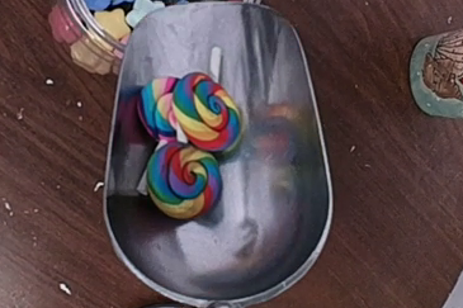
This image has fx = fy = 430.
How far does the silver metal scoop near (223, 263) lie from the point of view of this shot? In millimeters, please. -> 101 mm
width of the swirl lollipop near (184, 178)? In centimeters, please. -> 2.1 cm
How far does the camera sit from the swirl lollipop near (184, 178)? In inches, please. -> 4.5 in
